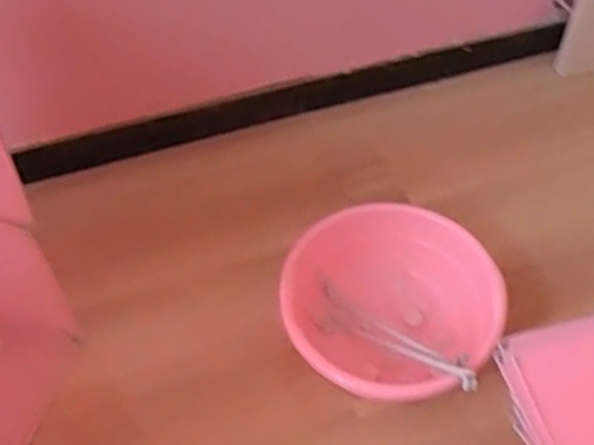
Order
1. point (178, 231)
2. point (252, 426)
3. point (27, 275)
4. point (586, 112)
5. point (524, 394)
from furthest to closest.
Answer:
point (586, 112) > point (178, 231) > point (27, 275) > point (252, 426) > point (524, 394)

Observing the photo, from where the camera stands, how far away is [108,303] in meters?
1.48

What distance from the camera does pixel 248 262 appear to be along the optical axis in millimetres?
1578

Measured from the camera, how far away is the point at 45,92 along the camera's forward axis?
133.0 cm

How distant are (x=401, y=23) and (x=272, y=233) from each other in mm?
663

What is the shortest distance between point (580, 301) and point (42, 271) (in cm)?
111.0

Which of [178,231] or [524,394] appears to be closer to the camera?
[524,394]

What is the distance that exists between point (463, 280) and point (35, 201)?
929 mm

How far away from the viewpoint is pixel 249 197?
5.432 ft

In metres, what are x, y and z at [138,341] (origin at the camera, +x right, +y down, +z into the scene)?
(-0.319, 0.240, 1.440)

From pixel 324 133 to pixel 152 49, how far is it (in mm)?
471

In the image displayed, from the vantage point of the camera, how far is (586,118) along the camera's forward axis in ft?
6.10

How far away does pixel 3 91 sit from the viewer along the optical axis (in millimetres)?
1264

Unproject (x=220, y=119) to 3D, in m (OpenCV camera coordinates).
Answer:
(-0.182, -0.245, 1.692)

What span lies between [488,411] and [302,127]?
80.0 centimetres

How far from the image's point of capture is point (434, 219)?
4.465 feet

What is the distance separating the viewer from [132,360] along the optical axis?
1400 millimetres

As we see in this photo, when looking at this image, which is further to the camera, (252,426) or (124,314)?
(124,314)

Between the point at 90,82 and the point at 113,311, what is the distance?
467 mm

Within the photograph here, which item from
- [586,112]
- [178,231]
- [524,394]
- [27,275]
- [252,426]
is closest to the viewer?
[524,394]

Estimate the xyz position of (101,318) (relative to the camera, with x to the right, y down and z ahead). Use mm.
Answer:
(-398, 196, 1464)

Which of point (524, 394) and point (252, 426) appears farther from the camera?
point (252, 426)

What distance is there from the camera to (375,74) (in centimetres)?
179.2
